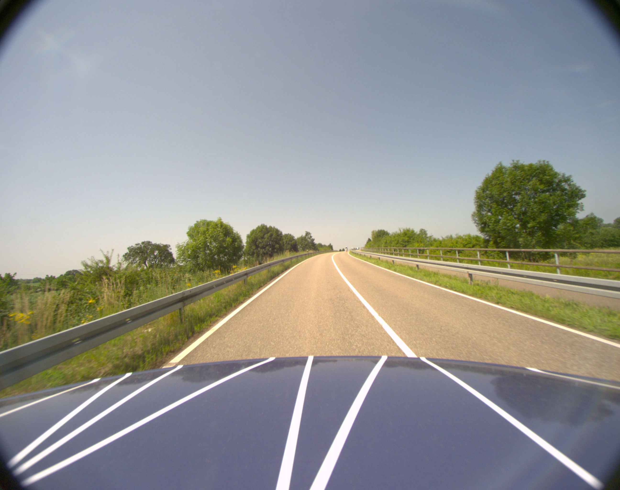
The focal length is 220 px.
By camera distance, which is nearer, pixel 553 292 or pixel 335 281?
pixel 553 292

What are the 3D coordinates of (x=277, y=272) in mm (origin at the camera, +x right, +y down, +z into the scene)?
(-2044, 1516, 13320)

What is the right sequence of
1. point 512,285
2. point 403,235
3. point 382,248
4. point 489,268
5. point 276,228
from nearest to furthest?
point 512,285
point 489,268
point 403,235
point 276,228
point 382,248

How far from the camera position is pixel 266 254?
1172 inches

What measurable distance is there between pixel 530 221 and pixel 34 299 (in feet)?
64.6

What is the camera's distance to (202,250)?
1453 cm

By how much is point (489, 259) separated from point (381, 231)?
43.2 m

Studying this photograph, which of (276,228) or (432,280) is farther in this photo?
(276,228)

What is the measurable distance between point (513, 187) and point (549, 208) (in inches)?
79.9

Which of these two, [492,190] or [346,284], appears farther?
[492,190]

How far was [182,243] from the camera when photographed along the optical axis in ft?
48.4

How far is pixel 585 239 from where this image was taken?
37.4 ft

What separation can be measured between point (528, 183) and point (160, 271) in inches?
741

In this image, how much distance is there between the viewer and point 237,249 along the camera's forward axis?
1625 cm

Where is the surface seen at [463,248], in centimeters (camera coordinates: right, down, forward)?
(1184, 9, 1690)

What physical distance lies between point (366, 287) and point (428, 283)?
256 centimetres

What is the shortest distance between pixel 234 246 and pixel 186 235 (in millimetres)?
3653

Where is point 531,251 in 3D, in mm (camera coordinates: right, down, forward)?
(12000, 203, 11871)

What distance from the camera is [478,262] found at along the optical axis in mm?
13441

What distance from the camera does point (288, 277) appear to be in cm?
1210

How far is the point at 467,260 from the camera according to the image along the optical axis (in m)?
14.6

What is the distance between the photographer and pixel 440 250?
18707 millimetres

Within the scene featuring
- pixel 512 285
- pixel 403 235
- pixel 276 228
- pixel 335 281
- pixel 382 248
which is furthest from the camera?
pixel 382 248
